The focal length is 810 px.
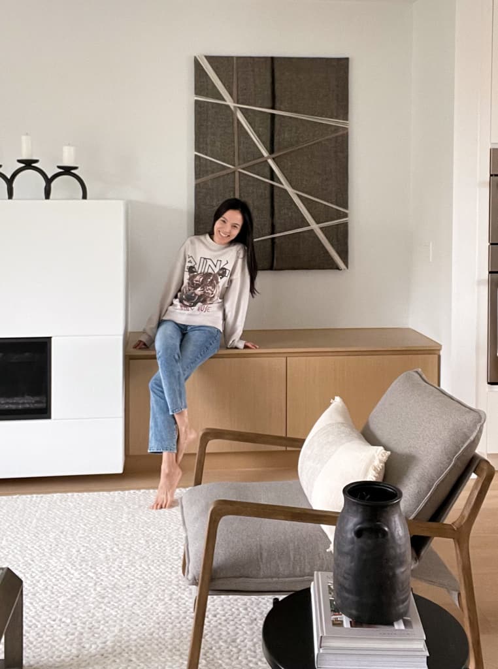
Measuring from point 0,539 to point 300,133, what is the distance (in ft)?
8.72

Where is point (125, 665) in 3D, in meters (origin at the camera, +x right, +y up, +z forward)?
(-0.35, -0.93, 2.29)

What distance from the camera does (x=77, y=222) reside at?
372cm

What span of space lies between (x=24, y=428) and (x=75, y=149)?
156 cm

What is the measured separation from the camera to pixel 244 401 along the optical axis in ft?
13.2

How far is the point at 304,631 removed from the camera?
169cm

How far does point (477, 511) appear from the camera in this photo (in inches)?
81.4

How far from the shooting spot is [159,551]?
311cm

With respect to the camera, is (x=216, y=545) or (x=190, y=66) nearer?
(x=216, y=545)

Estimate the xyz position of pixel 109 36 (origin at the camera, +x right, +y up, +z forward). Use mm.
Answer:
(-749, 1597, 4359)

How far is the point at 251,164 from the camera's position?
177 inches

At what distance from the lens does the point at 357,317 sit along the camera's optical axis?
4.72 m

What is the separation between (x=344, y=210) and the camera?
4598 millimetres

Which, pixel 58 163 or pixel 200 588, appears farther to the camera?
pixel 58 163

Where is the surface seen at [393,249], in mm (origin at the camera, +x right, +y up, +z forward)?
(831, 492, 4688)

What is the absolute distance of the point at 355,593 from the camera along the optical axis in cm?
159

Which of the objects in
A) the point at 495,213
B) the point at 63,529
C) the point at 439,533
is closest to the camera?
the point at 439,533

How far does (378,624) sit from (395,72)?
12.0 feet

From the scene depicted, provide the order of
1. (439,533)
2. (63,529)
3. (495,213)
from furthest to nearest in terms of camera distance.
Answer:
(495,213) → (63,529) → (439,533)

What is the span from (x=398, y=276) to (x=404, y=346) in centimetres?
74

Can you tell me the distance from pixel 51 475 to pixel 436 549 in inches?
70.6

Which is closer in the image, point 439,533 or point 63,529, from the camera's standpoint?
point 439,533

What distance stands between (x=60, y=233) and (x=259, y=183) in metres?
1.28
